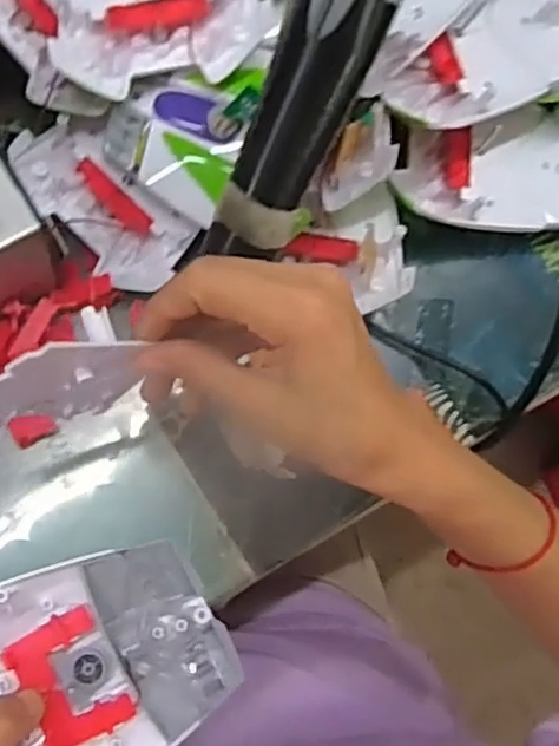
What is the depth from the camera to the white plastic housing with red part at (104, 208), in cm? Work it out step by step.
Edge pixels: (21, 132), (171, 275)
Actual span parallel to the image plane ≈ 10.9 cm
Apparent span = √((171 − 21)² + (275 − 132)²) = 207 px
Focal length ≈ 750 px
Distance = focal length × actual span / apparent span = 750 × 10.9 / 207 = 39.5 cm
